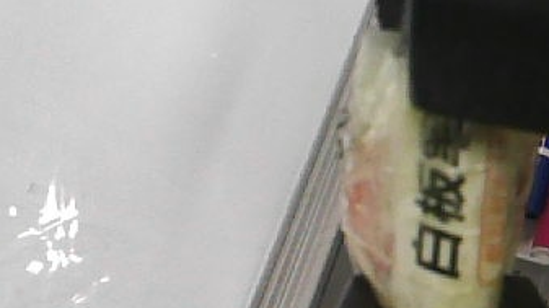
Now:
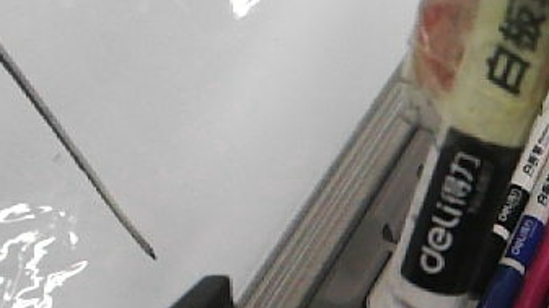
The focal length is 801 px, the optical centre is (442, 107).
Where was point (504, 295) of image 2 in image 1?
[540, 184]
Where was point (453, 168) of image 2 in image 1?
moved
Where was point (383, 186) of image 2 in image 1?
hidden
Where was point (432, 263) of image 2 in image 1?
moved
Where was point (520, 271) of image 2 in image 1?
out of view
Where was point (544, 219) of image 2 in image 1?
out of view
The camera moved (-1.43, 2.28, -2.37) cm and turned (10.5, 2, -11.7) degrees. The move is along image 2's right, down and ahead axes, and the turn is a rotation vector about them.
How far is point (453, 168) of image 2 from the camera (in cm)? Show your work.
In image 1: it moved, so can't triangulate
Estimated depth ≈ 13.4 cm
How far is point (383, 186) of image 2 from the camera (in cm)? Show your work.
In image 1: hidden, so can't triangulate
Estimated depth ≈ 28.8 cm
